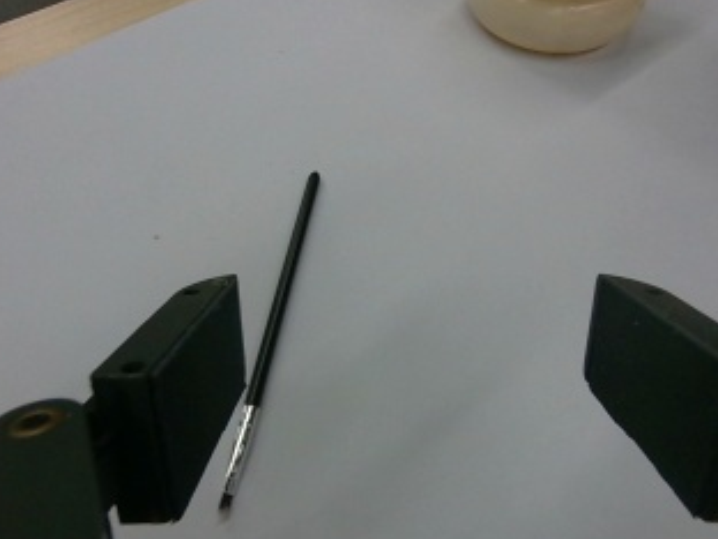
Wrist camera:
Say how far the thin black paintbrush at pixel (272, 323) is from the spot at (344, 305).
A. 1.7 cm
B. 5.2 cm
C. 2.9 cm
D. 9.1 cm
C. 2.9 cm

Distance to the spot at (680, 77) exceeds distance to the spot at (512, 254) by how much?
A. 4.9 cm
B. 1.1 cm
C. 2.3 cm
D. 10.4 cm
A. 4.9 cm

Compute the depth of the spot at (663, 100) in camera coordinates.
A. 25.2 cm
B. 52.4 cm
A. 25.2 cm

